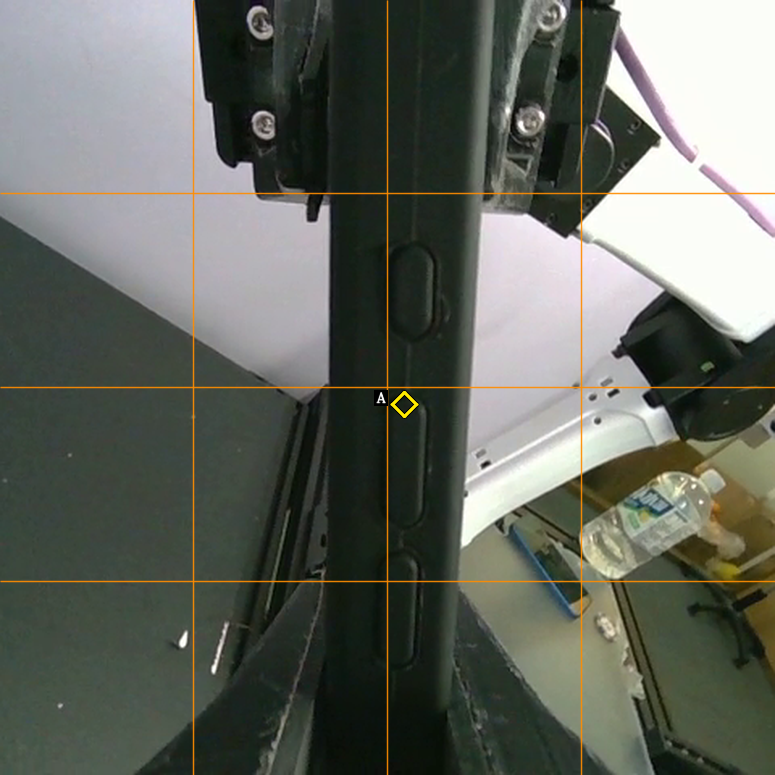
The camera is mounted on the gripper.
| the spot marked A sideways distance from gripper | right: 2 millimetres |
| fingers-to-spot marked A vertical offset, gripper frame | up: 45 millimetres |
